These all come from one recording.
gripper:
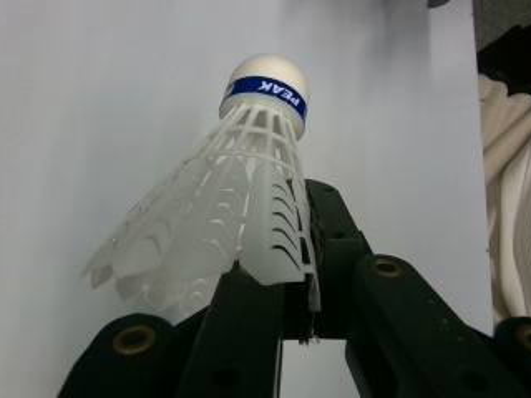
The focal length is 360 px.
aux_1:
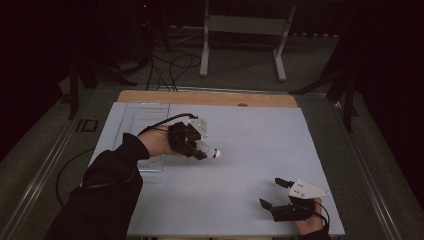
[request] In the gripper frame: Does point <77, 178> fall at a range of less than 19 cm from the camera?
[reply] Nope.
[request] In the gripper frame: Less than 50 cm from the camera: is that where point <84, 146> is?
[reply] Yep.
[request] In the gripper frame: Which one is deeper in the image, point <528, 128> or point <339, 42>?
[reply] I think point <528, 128>.
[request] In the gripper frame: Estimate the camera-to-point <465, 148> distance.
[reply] It's 28.2 cm away.
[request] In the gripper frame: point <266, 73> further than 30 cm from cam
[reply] Nope.
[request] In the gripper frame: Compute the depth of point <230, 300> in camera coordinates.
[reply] About 6.7 cm from the camera.
